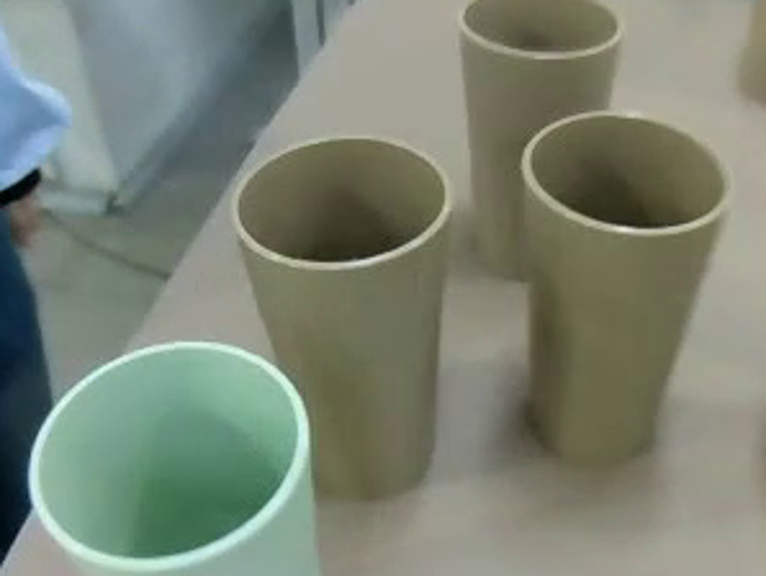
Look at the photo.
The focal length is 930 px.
- How wide do my fingers need to spread to hold the bottom brown cup at (x=623, y=194)?
- About 69 millimeters.
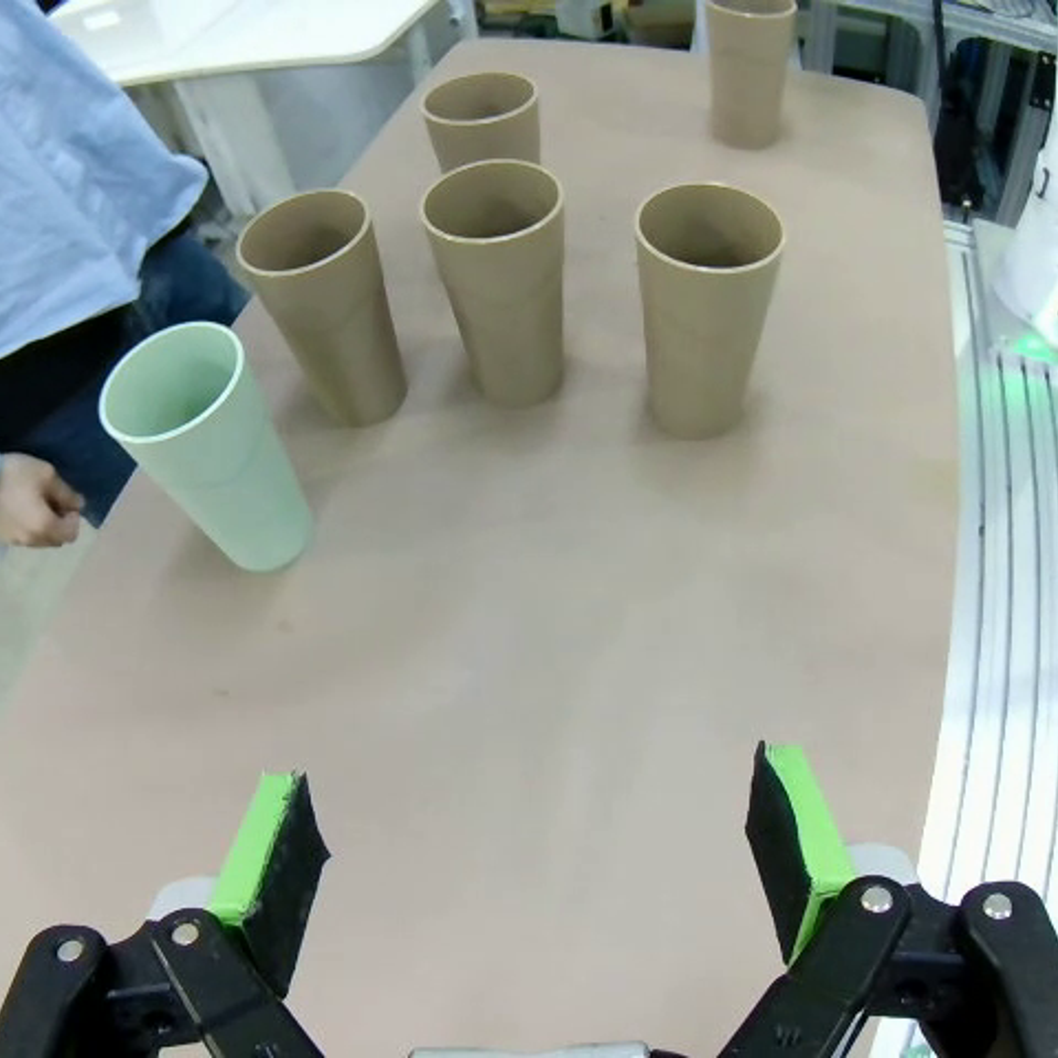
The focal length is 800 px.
- How wide do my fingers need to spread to hold the tan cup at (x=344, y=307)?
- About 70 millimeters.
